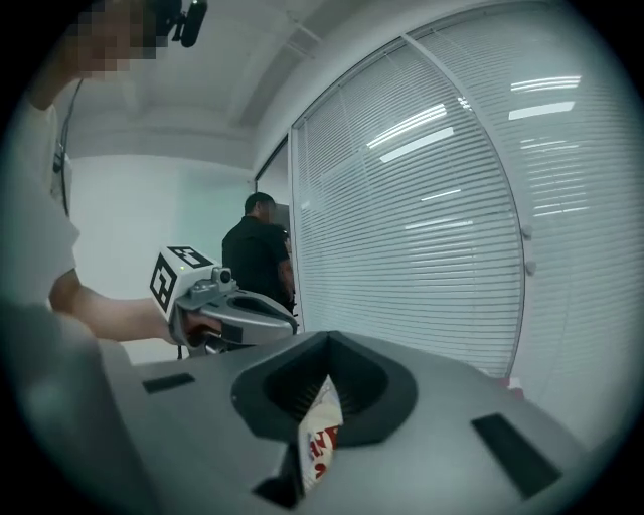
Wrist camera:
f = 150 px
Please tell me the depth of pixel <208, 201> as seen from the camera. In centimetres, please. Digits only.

138.9

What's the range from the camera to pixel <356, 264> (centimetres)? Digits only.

69.9

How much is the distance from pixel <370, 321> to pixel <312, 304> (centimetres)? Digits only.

39.8

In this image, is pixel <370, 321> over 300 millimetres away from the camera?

yes

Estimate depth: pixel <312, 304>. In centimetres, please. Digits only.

92.5

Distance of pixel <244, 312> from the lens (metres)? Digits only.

0.158

